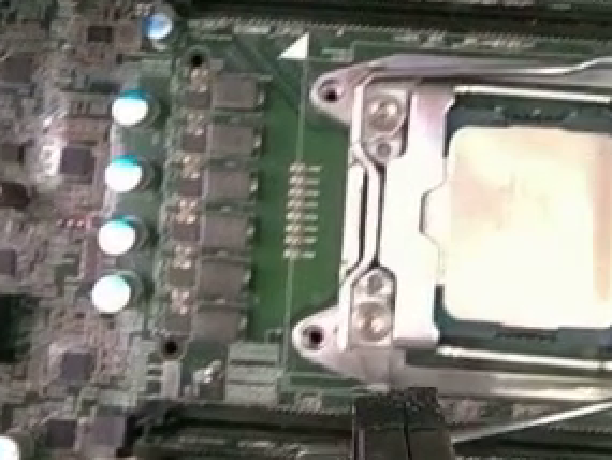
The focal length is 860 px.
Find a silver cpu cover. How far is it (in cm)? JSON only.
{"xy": [535, 203], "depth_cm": 18.7}
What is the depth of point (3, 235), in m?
0.20
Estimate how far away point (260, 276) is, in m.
0.19
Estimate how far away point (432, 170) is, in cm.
19.0
